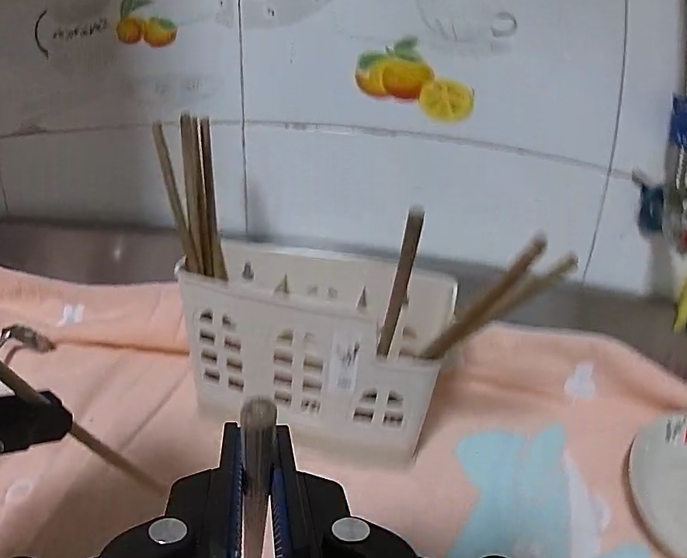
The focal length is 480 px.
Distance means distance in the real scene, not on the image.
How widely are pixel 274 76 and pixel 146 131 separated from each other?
0.141 m

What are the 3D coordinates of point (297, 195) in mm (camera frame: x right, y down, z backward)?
(-40, -76, -433)

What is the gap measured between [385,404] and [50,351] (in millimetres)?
346

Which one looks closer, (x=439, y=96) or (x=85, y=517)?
(x=85, y=517)

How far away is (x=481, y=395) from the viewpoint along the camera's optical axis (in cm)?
43.9

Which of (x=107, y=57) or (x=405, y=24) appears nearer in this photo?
(x=405, y=24)

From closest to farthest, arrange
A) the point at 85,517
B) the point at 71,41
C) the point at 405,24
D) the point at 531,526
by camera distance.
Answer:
the point at 85,517 < the point at 531,526 < the point at 405,24 < the point at 71,41

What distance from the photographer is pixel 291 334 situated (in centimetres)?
31.4

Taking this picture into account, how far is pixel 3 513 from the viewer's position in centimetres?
26.0

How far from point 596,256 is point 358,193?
0.233m

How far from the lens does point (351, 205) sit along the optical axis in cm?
43.0

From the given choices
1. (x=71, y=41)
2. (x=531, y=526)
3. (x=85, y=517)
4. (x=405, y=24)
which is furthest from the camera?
(x=71, y=41)

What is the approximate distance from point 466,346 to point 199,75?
0.344 meters

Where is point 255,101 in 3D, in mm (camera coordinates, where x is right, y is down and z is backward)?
(-72, -158, -397)

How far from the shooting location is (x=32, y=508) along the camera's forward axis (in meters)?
0.272

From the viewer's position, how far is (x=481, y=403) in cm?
43.1

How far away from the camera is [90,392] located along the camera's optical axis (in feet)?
1.283

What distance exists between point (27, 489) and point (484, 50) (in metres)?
0.506

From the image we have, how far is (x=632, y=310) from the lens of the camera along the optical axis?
398mm

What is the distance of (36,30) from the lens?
37.7 cm

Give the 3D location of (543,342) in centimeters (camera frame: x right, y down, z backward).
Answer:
(18.9, 5.5, -41.7)

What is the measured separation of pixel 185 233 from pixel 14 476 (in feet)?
0.805

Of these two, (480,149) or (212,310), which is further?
(480,149)
